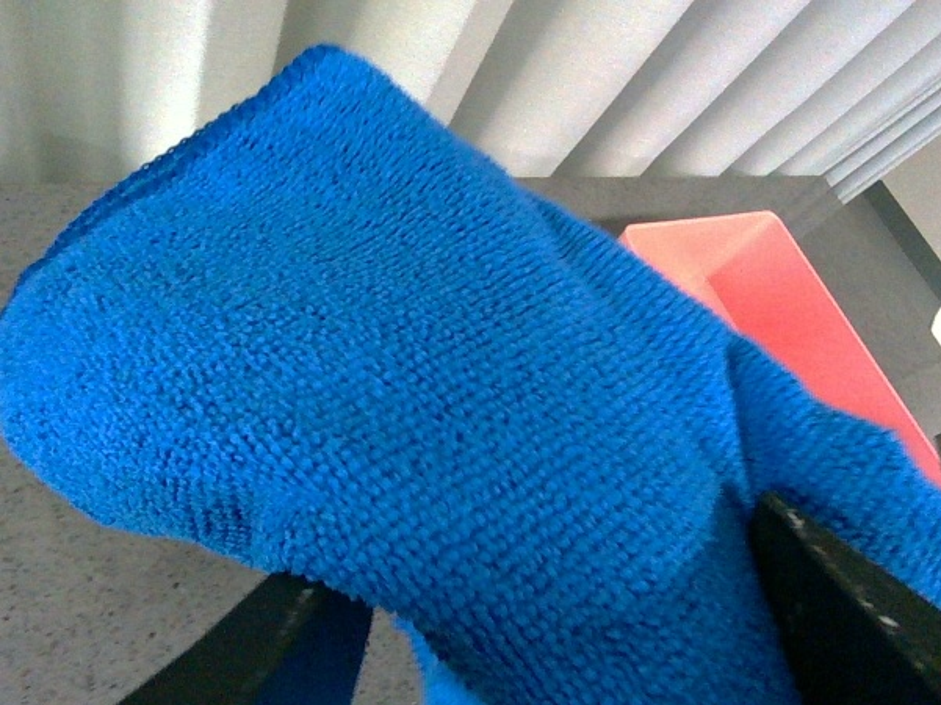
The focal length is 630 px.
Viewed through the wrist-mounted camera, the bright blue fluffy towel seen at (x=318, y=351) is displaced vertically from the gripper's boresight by 3.0 cm up.
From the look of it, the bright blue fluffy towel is 8.7 cm from the camera.
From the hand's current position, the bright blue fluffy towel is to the left.
